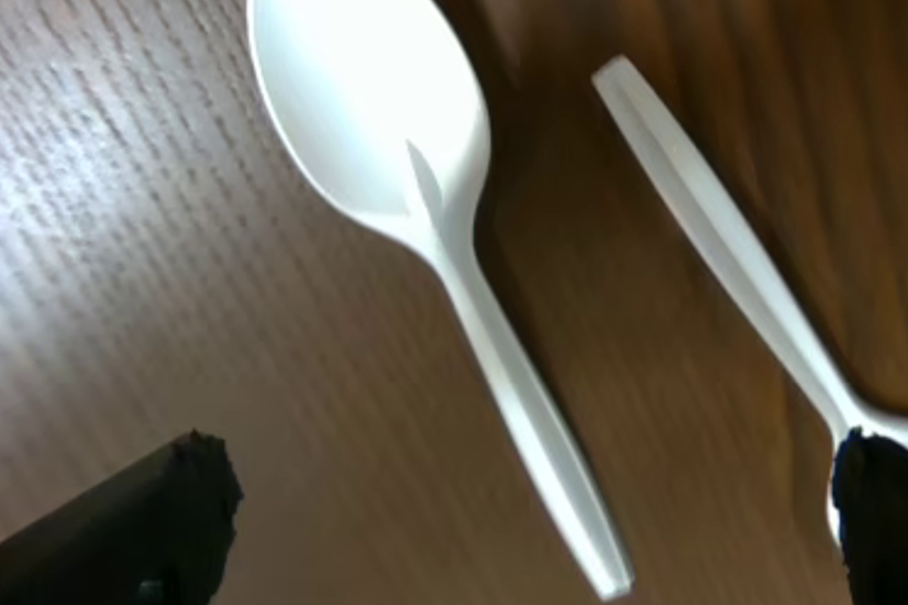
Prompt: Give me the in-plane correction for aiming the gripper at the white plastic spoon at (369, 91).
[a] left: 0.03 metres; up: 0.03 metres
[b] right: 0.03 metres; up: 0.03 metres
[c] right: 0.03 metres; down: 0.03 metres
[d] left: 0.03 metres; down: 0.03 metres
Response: a

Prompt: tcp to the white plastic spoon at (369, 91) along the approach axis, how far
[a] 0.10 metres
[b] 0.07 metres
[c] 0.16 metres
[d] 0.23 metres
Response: b

